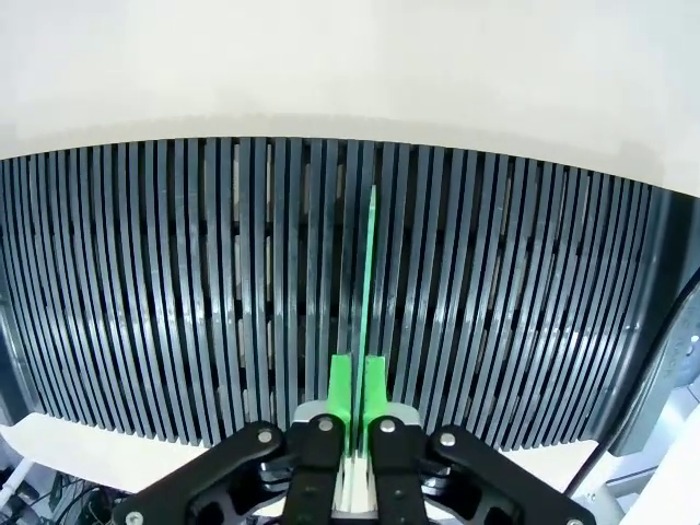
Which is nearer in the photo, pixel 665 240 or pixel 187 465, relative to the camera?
pixel 187 465

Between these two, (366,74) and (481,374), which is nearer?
(366,74)

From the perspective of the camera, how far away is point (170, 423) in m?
0.210

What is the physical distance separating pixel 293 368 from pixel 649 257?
0.216 meters

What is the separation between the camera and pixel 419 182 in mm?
170

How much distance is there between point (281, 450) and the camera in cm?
9.6

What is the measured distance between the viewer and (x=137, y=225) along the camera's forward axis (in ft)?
0.563

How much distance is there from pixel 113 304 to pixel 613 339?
291mm

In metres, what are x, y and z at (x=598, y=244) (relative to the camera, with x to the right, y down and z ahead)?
(0.135, -0.016, 0.181)

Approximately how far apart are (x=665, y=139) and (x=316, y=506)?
277mm

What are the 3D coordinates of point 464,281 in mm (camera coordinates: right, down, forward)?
(58, 4, 189)

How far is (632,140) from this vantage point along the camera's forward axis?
0.185 metres

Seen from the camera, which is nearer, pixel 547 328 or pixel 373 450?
pixel 373 450

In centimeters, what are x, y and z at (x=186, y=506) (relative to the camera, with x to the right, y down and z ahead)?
(-3.7, 5.4, 7.3)

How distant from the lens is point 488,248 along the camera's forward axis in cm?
18.1

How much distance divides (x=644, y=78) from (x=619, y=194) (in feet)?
0.289

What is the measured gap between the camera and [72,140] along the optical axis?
0.580ft

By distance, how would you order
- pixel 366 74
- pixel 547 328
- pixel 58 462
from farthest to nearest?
pixel 58 462, pixel 547 328, pixel 366 74

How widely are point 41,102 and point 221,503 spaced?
239 millimetres

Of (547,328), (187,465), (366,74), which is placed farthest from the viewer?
(547,328)

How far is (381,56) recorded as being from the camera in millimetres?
171

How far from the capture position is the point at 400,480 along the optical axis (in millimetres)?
82

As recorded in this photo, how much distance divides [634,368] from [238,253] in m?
0.247
